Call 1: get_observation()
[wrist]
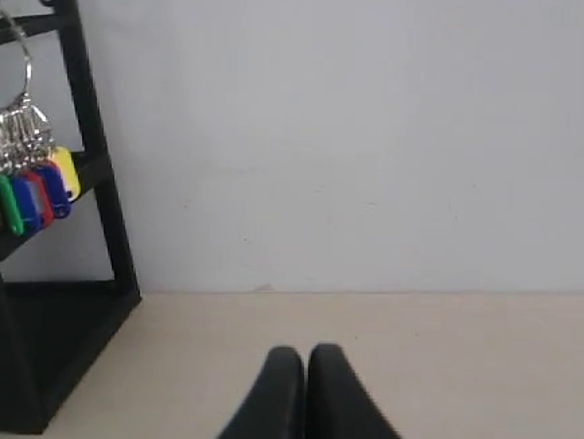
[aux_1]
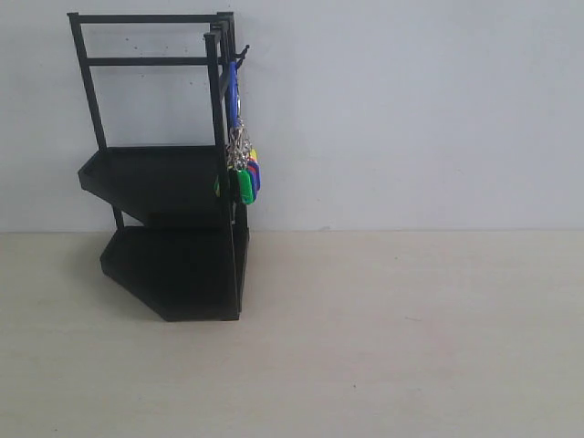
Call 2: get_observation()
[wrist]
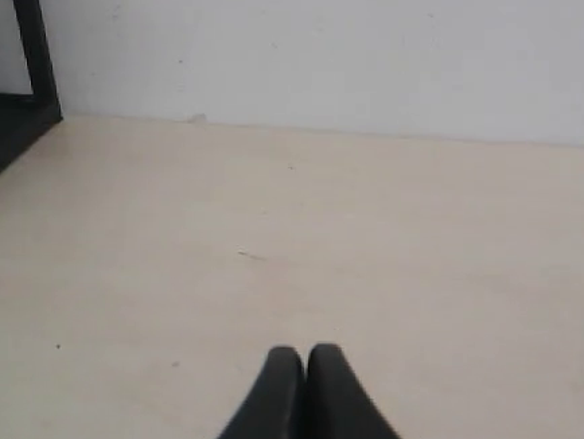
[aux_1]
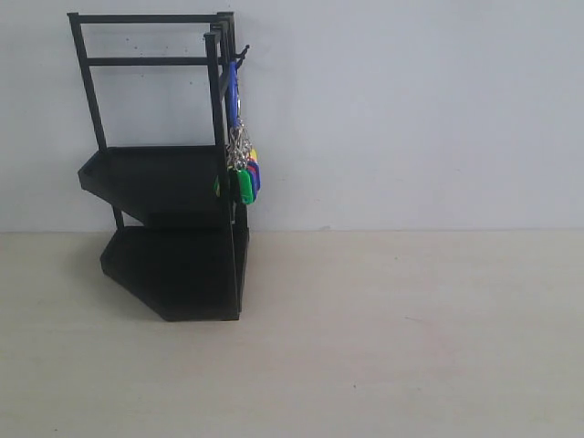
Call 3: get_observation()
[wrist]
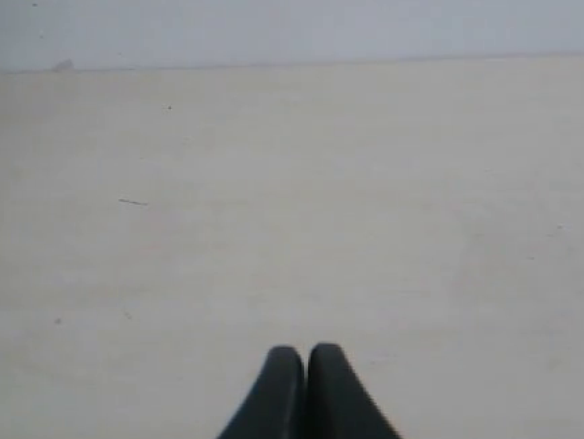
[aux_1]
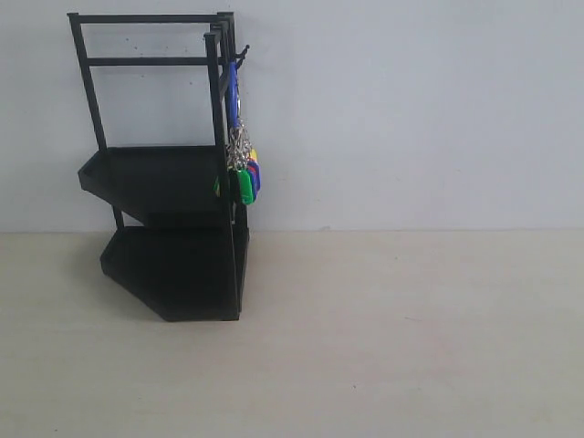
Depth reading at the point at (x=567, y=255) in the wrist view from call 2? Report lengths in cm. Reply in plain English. Roughly 48.7 centimeters.
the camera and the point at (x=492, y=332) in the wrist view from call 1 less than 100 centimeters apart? yes
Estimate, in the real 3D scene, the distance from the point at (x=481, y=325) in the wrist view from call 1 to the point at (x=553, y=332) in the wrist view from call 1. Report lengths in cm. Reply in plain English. Estimated: 6.6 centimeters.
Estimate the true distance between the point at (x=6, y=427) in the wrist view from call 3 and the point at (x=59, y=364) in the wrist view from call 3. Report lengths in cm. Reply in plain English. Best guess: 4.1 centimeters.
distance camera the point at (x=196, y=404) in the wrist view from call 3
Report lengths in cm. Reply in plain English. It's about 32.9 centimeters away.
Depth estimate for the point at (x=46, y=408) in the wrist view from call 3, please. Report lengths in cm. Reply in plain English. Roughly 33.2 centimeters from the viewpoint.
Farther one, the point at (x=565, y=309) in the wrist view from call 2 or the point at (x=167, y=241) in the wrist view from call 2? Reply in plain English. The farther one is the point at (x=167, y=241) in the wrist view from call 2.
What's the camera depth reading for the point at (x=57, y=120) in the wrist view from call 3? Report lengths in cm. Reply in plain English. Looks like 58.6 centimeters.
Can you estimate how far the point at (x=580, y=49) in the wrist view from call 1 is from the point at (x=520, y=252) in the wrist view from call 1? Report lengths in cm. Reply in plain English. I get 20.5 centimeters.
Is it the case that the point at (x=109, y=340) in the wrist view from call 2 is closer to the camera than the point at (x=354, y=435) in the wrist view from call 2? no
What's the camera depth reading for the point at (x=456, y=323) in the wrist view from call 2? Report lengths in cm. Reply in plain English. About 42.2 centimeters from the camera.
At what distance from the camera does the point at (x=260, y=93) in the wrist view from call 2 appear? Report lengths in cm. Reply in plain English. The camera is 68.3 centimeters from the point at (x=260, y=93) in the wrist view from call 2.
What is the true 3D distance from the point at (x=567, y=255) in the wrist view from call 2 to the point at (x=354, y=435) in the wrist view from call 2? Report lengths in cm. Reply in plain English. Close to 44.6 centimeters.
